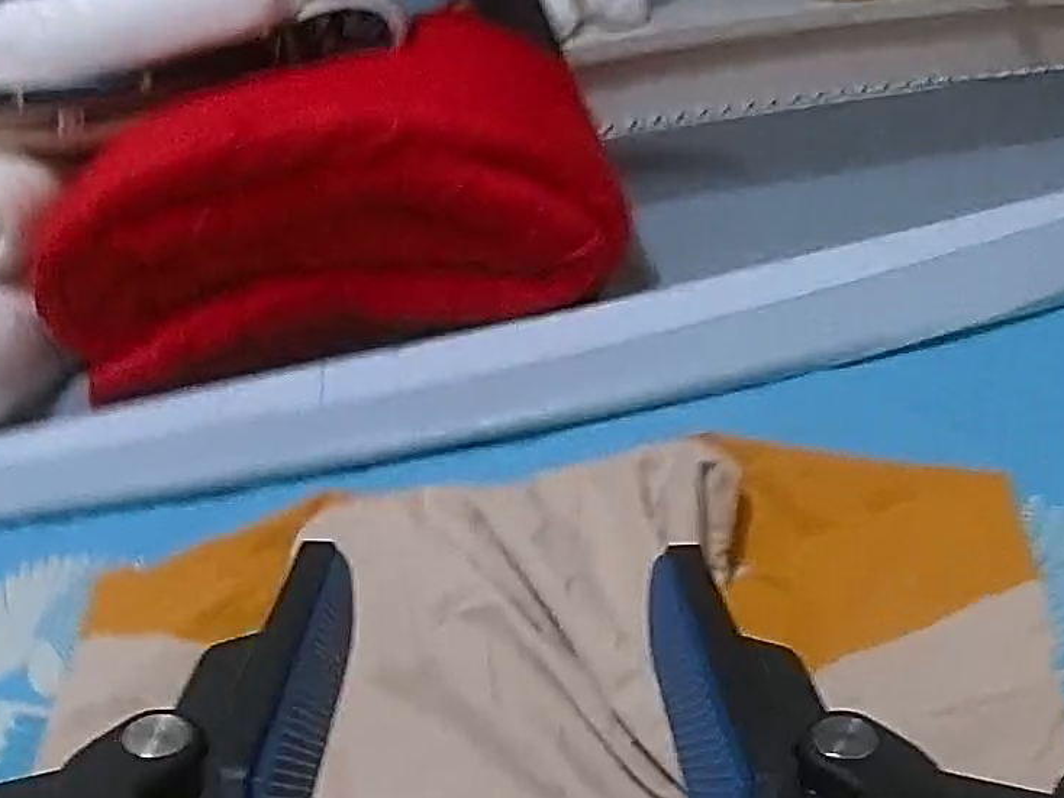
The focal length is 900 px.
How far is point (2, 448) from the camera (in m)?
0.787
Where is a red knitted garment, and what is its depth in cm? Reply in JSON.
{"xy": [310, 210], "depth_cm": 73.9}
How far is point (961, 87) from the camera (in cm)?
110.1
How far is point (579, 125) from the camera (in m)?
0.803
